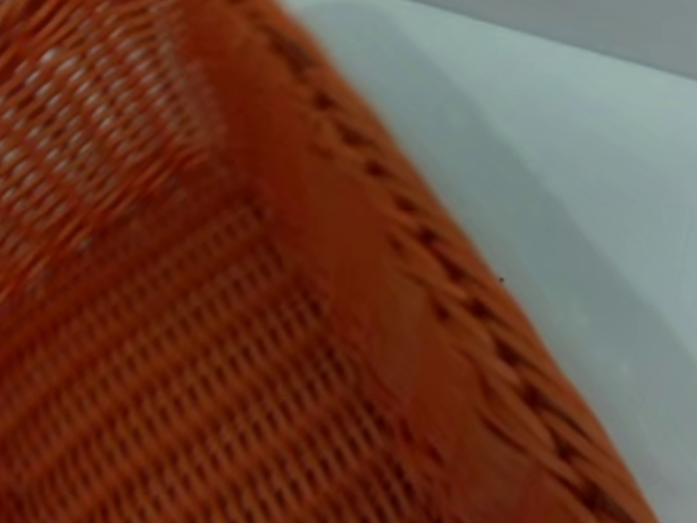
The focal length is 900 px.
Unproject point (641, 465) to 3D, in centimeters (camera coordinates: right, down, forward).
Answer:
(8.7, 6.1, 26.3)

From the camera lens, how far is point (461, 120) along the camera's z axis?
13.02 inches

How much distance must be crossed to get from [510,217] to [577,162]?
0.030 m

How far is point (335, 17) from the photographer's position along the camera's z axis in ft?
1.215

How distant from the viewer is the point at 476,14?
33.9 cm

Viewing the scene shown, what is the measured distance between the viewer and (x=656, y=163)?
0.977 ft

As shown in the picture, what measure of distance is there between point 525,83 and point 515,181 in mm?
39

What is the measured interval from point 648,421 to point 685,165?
0.087 meters

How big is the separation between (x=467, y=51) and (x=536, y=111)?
3.9cm

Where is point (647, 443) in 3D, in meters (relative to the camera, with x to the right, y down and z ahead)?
(0.089, 0.054, 0.264)

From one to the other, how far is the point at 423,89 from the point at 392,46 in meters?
0.026

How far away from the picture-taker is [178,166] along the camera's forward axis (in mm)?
359

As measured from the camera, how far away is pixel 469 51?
340mm

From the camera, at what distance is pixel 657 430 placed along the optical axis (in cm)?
26.5

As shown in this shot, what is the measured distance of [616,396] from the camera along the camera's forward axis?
27.2 centimetres

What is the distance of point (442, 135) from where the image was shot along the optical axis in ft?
1.086

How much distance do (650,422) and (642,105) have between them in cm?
11.0

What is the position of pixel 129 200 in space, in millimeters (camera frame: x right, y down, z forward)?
(-86, -24, 360)

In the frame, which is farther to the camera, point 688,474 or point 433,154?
point 433,154

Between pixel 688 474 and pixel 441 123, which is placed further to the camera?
pixel 441 123
